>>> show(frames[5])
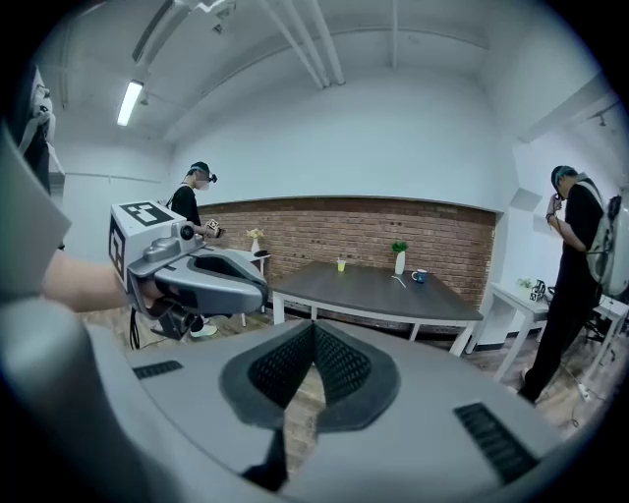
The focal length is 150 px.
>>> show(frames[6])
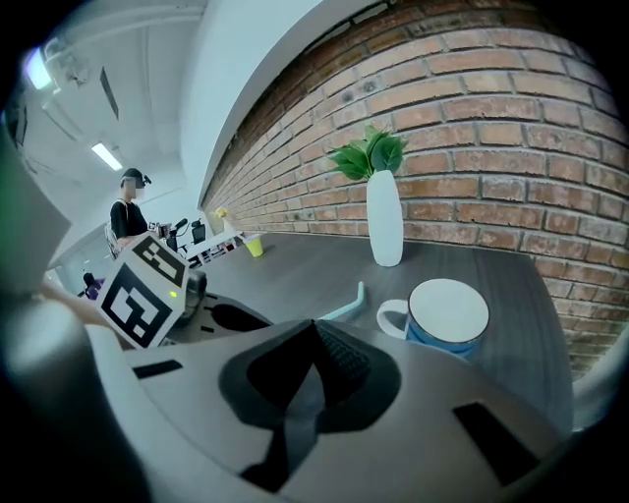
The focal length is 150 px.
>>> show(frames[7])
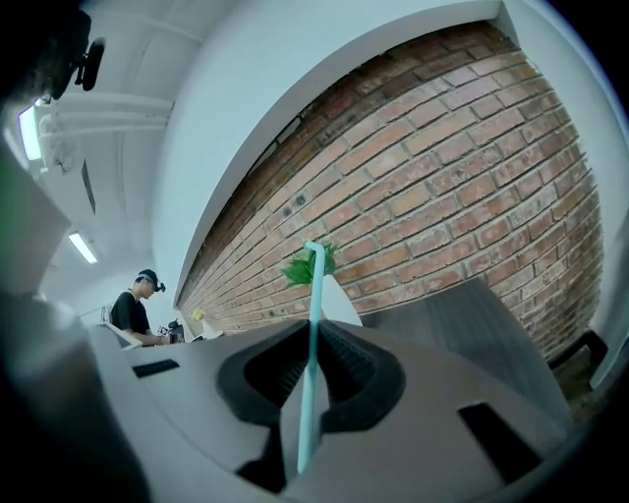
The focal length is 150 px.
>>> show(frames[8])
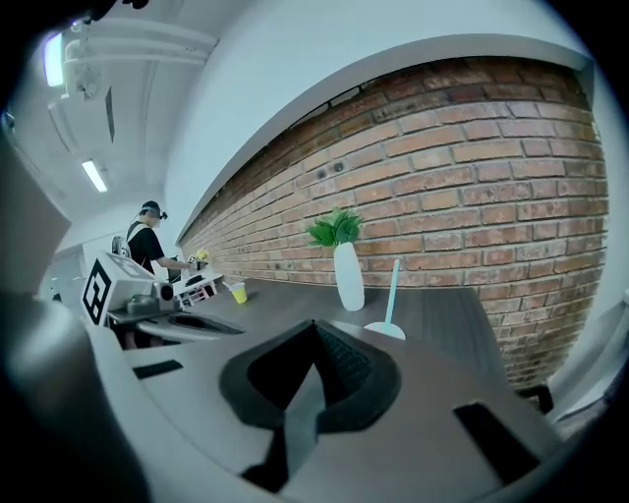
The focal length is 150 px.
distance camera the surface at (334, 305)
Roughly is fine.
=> 0.5 m.
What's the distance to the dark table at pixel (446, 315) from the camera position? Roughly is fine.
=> 0.3 m.
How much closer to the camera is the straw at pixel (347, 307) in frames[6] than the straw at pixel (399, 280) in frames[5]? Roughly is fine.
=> 0.8 m.
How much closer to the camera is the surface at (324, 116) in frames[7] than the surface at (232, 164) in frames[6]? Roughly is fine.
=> 0.6 m.
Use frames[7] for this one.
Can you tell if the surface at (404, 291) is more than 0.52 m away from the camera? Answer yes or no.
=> No.
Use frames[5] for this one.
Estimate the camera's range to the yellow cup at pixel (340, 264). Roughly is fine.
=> 1.3 m.
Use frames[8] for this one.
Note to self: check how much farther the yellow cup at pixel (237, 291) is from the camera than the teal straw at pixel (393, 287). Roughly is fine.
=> 0.4 m.
